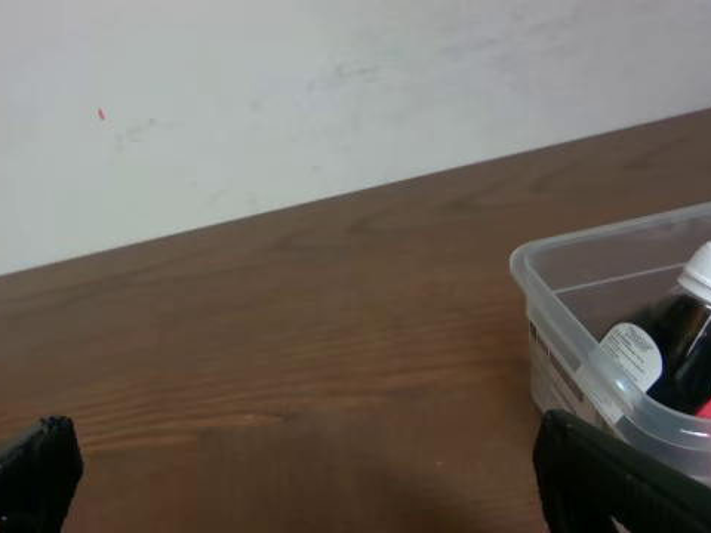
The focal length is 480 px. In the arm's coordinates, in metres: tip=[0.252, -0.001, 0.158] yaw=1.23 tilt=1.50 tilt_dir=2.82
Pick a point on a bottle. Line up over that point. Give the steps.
Bottle: pixel (692, 317)
Spot straight below the gripper: below the image
Offset right in the image ≈ 0.158 m
Offset up in the image ≈ 0.102 m
Image right, in the arm's axes = (cos(yaw), sin(yaw)) = (cos(1.23), sin(1.23)) = (0.334, 0.942)
Image up, in the arm's axes = (-sin(yaw), cos(yaw)) = (-0.942, 0.334)
Move = offset right × image right + offset up × image up = 0.158 × (0.334, 0.942) + 0.102 × (-0.942, 0.334) = (-0.043, 0.183) m
Goal = tip + move = (0.252, -0.001) + (-0.043, 0.183) = (0.209, 0.182) m
Distance to move = √((-0.043)² + 0.183²) = 0.188 m
Already lined up (within 0.02 m)? 0.188 ≥ 0.02, so no
